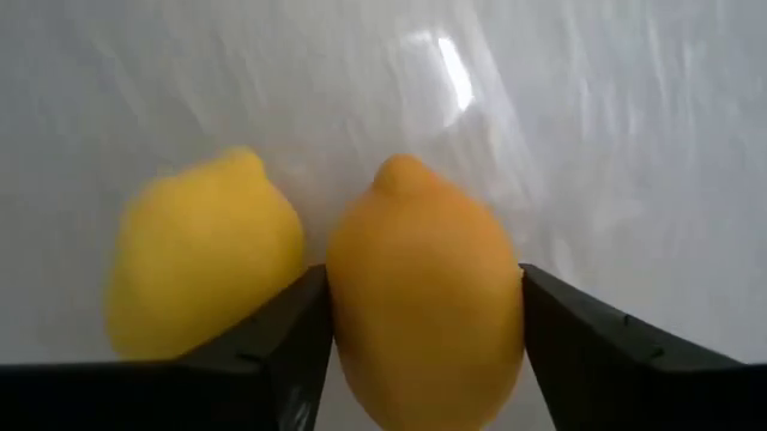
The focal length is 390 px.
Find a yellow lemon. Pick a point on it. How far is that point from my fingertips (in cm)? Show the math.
Where the fingertips would meet: at (426, 284), depth ≈ 10.9 cm
Yellow lemon: at (209, 258), depth ≈ 10.0 cm
Ahead = object depth - fingertip depth = 10.0 - 10.9 = -0.9 cm
Right of the fingertips ≈ -5.7 cm
Down from the fingertips ≈ -0.8 cm
Total distance = sqrt(ahead^2 + right^2 + down^2) = sqrt((-0.9)^2 + (-5.7)^2 + (-0.8)^2) = 5.8 cm
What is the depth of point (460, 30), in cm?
13.7
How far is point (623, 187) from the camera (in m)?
0.14
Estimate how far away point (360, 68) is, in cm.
13.9
